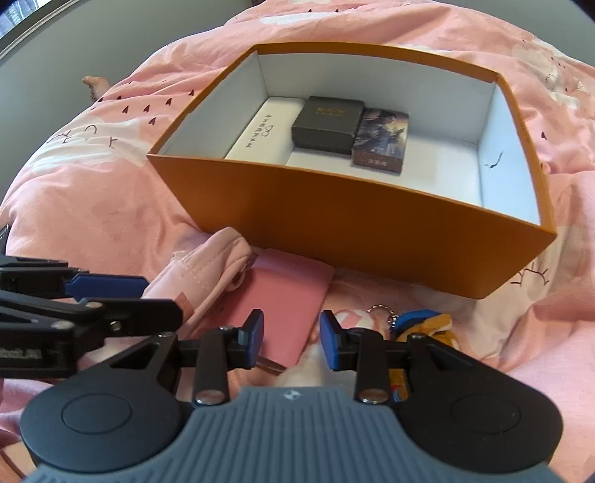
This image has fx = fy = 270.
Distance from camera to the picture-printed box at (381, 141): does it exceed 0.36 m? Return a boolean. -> False
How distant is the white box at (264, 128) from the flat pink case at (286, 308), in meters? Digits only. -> 0.213
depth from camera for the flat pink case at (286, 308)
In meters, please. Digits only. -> 0.216
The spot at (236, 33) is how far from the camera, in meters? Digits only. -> 0.397
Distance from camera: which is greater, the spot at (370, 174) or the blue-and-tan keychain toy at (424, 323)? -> spot at (370, 174)
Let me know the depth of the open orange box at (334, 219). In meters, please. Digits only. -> 0.178
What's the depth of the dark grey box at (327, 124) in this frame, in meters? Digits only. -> 0.288
